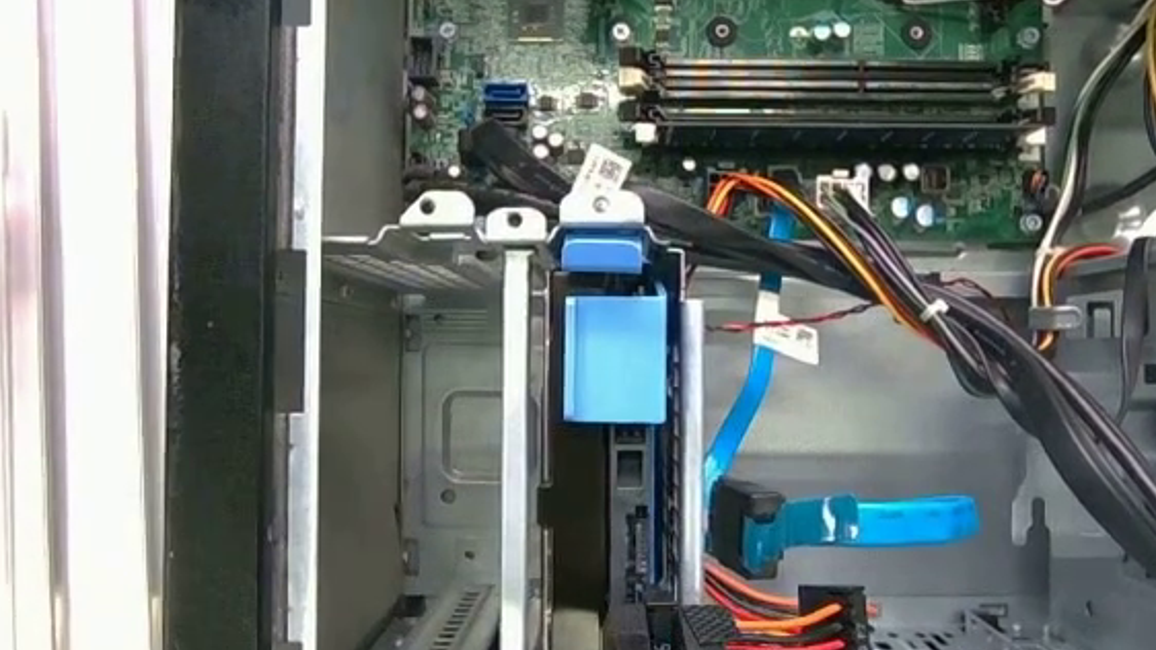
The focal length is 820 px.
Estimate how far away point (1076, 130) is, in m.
0.309
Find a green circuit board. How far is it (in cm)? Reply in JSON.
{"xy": [509, 11], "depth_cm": 31.5}
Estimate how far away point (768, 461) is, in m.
0.328
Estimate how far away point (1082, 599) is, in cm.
29.4
